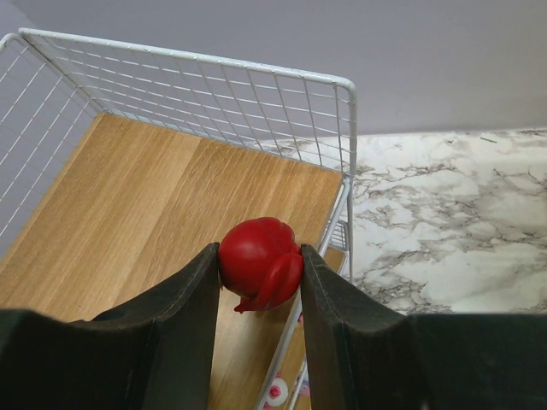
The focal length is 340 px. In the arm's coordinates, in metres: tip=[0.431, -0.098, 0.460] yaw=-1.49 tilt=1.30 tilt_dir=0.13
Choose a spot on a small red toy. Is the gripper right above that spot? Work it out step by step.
Small red toy: pixel (261, 260)
Spot straight below the gripper: (261, 251)
Offset right in the picture ≈ 0.005 m
Offset up in the picture ≈ -0.010 m
Picture right, in the arm's axes = (cos(yaw), sin(yaw)) = (cos(-1.49), sin(-1.49)) = (0.081, -0.997)
Picture up, in the arm's axes = (-sin(yaw), cos(yaw)) = (0.997, 0.081)
Move = offset right × picture right + offset up × picture up = 0.005 × (0.081, -0.997) + (-0.010) × (0.997, 0.081) = (-0.010, -0.006) m
New position = tip + move = (0.431, -0.098) + (-0.010, -0.006) = (0.421, -0.104) m
Length of the move = √((-0.010)² + (-0.006)²) = 0.012 m
Lined up (within 0.02 m)? 0.012 < 0.02, so yes
